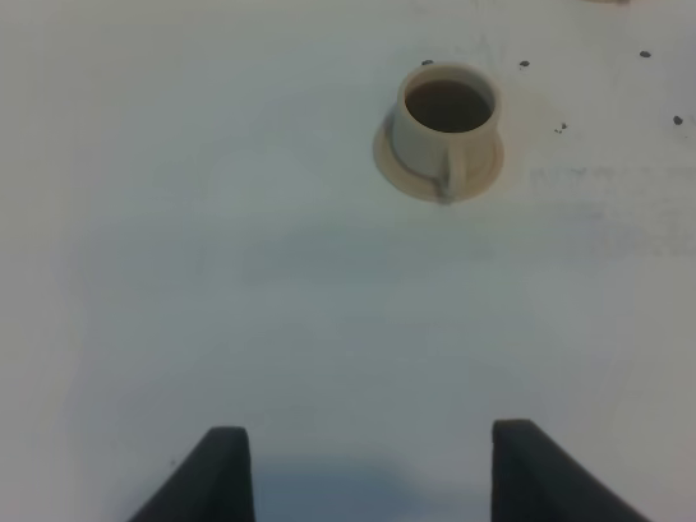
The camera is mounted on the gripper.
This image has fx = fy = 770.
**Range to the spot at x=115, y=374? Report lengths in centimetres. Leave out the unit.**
33.7

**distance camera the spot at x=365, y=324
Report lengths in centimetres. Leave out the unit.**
35.7

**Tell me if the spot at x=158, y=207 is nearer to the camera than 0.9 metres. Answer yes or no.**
Yes

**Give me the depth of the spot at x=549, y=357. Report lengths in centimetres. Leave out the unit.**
35.1

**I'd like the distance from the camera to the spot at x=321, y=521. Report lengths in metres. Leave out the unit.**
0.305

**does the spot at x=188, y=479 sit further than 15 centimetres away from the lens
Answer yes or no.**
No

